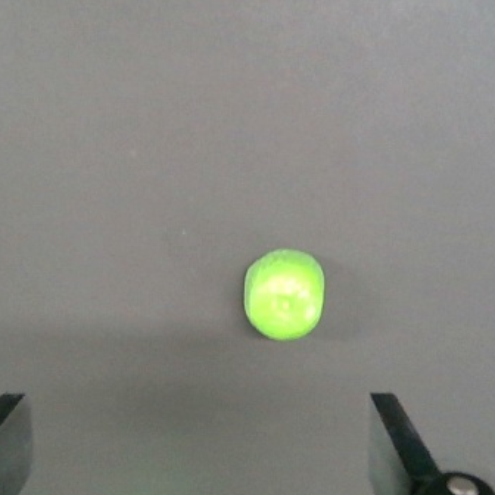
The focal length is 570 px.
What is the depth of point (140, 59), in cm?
51.2
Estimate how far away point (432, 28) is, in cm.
49.1
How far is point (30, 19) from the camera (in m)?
0.51
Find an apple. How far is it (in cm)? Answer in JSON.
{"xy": [286, 293], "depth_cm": 45.9}
